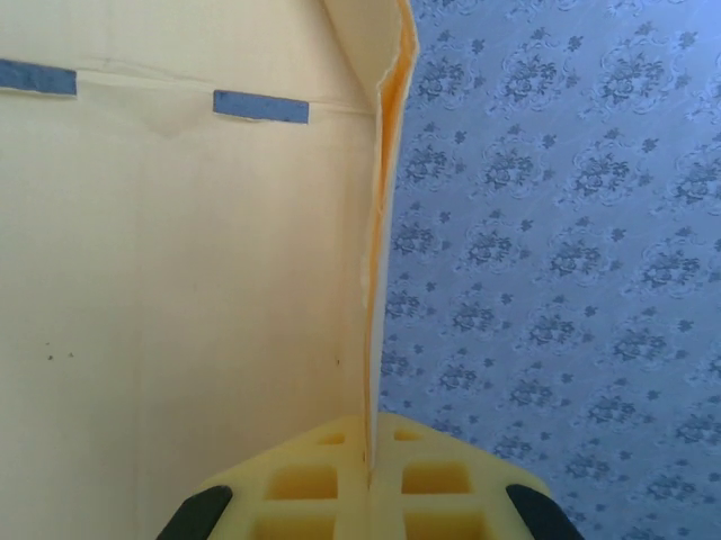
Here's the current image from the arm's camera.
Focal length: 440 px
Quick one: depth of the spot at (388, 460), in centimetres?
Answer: Approx. 7.0 centimetres
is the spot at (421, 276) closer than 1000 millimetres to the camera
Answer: Yep
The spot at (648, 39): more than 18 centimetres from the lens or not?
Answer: Yep
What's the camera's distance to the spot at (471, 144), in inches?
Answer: Approx. 18.2 inches
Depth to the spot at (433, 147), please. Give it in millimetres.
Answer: Approx. 476 millimetres
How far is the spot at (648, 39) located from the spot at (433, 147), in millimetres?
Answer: Approx. 210 millimetres
